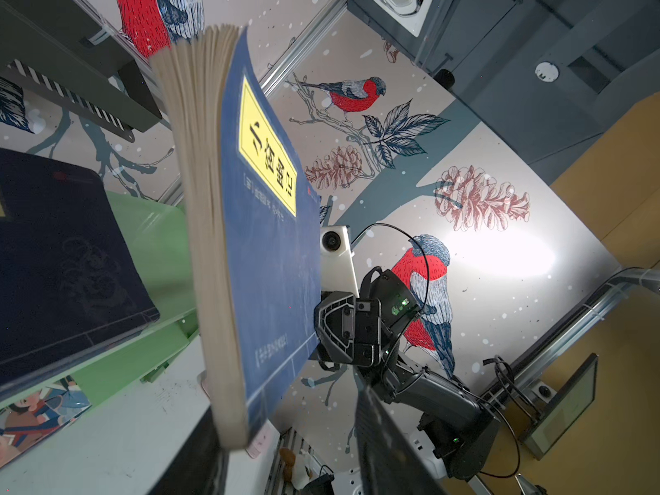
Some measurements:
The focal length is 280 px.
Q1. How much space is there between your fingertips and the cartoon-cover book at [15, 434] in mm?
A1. 284 mm.

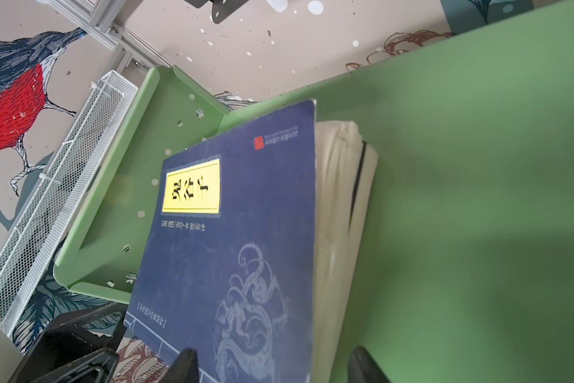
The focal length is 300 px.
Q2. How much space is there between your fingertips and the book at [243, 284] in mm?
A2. 52 mm.

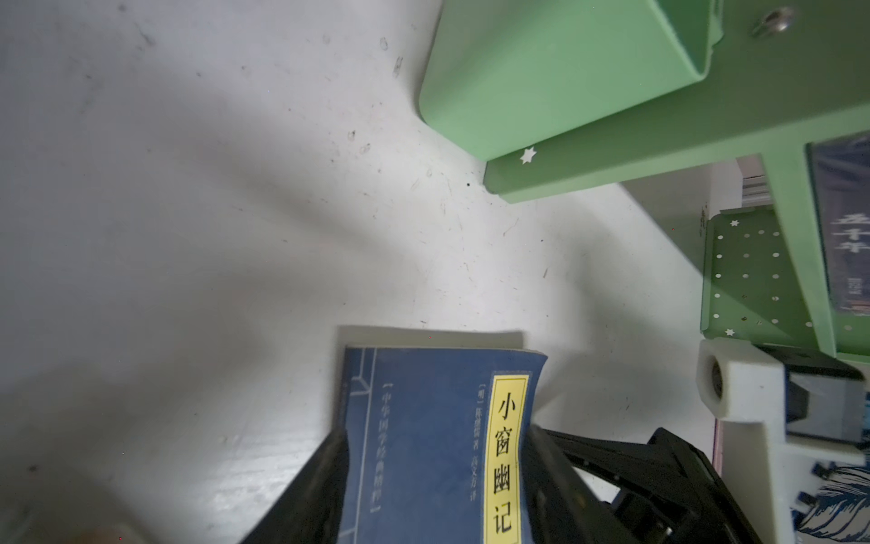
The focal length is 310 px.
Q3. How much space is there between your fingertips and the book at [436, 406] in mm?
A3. 56 mm.

